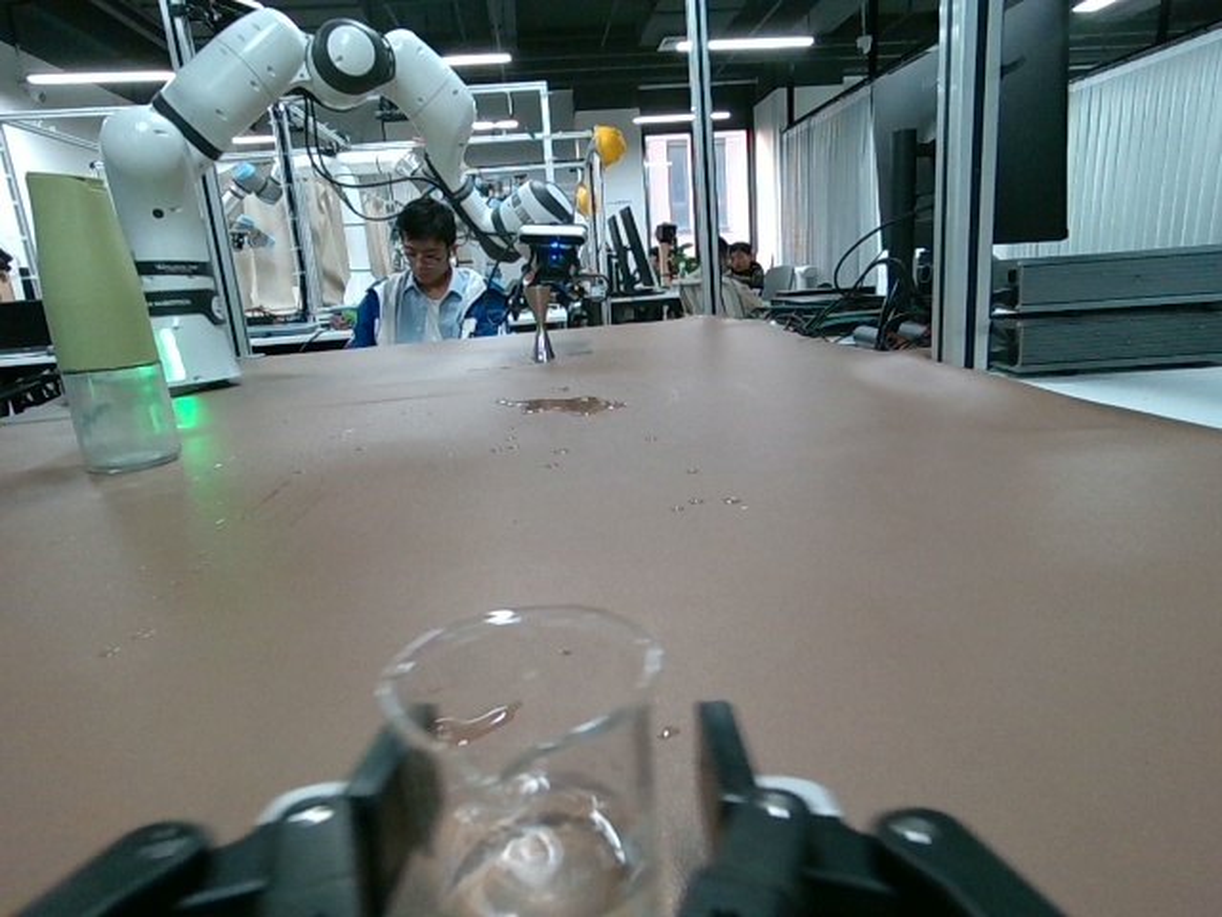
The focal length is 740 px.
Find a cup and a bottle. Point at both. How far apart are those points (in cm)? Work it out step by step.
Cup: pixel (520, 702), depth ≈ 23.7 cm
Bottle: pixel (121, 409), depth ≈ 59.0 cm
Offset in the image plane ≈ 38.6 cm
Depth offset = 59.0 - 23.7 = 35.3 cm
Straight-line distance = sqrt(offset in the image plane^2 + depth offset^2) = sqrt(38.6^2 + 35.3^2) = 52.3 cm
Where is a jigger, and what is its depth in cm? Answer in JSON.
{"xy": [537, 295], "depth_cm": 109.3}
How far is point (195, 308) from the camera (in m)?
1.103
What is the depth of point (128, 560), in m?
0.388
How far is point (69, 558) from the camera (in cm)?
39.5
